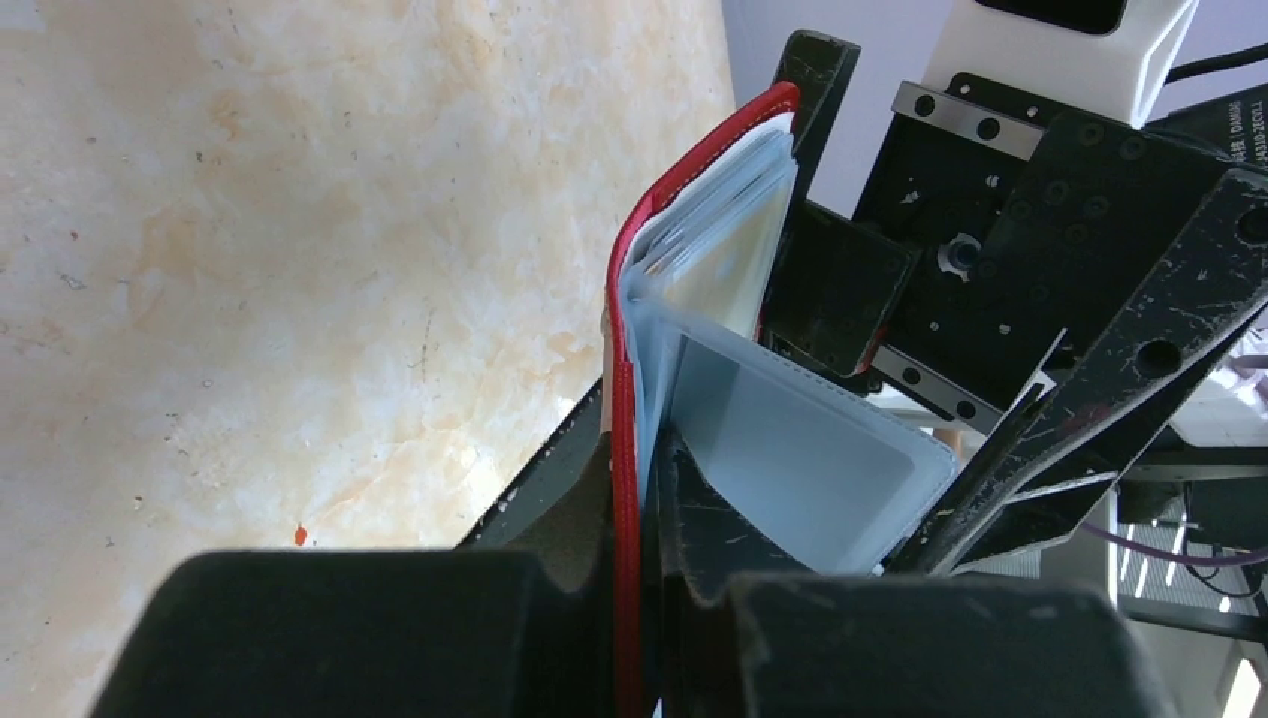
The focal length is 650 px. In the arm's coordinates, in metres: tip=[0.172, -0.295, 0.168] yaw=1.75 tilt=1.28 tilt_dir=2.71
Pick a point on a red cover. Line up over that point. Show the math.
Red cover: pixel (776, 100)
Where the gripper would land: (644, 443)
Gap right in the image: about 0.017 m
Gap up in the image: about 0.081 m
Image right, in the arm's axes = (cos(yaw), sin(yaw)) = (cos(1.75), sin(1.75)) = (-0.178, 0.984)
Image up, in the arm's axes = (-sin(yaw), cos(yaw)) = (-0.984, -0.178)
Move = gap right * image right + gap up * image up = 0.017 * (-0.178, 0.984) + 0.081 * (-0.984, -0.178) = (-0.083, 0.002) m
New position = tip + move = (0.172, -0.295) + (-0.083, 0.002) = (0.089, -0.293) m
Distance to move = sqrt((-0.083)^2 + 0.002^2) = 0.083 m
Lined up already (within 0.02 m)? 0.083 >= 0.02, so no
